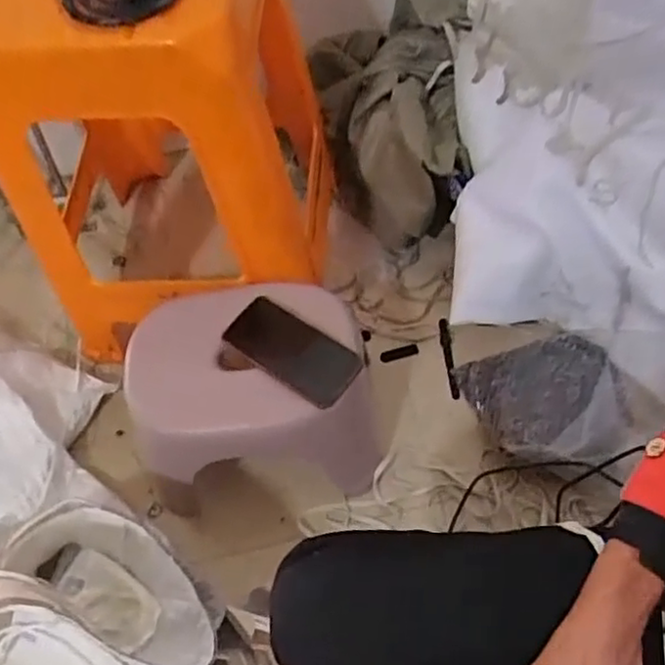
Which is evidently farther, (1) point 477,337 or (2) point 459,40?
(2) point 459,40

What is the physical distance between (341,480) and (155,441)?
26.4 centimetres

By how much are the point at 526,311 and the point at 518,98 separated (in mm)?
344

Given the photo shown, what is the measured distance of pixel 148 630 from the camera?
676 mm

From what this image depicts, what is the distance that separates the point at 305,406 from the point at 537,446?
309 millimetres

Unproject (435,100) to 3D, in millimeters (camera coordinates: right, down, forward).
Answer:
(170, -370, 1166)

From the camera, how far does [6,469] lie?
0.91 m

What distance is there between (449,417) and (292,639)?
1.751 feet

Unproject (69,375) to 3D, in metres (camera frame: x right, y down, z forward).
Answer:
(-0.376, 0.066, 1.009)

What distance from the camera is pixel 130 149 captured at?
1251 millimetres

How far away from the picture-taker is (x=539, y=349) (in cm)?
97.0

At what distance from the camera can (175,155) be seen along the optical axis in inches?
50.68

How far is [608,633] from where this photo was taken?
35.7 centimetres

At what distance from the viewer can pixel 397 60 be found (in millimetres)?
1088

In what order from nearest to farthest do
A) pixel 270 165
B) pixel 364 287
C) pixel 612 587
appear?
pixel 612 587
pixel 270 165
pixel 364 287

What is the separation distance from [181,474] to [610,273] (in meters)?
0.63

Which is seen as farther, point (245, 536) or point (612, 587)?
point (245, 536)

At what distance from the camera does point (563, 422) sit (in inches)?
35.15

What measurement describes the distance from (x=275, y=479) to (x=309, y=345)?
22.9 centimetres

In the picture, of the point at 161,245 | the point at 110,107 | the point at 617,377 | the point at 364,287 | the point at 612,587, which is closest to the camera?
the point at 612,587

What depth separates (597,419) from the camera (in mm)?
880

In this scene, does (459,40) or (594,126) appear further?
(459,40)

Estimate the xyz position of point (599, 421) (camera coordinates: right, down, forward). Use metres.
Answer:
(0.350, 0.117, 0.874)
